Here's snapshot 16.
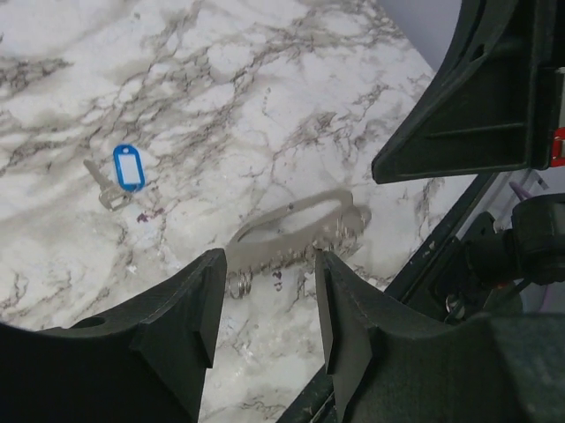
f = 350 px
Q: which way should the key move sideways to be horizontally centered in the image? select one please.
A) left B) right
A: B
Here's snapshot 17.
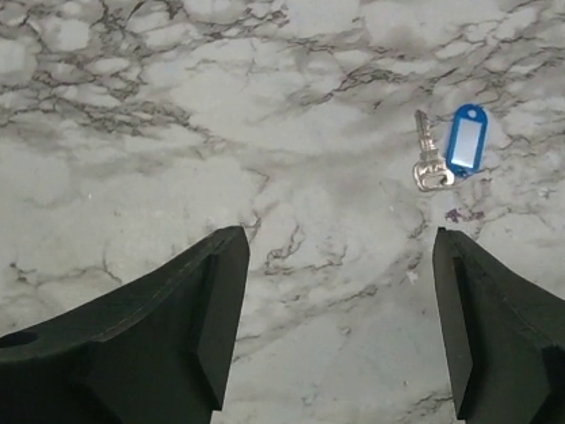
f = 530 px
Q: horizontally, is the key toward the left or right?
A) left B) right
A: B
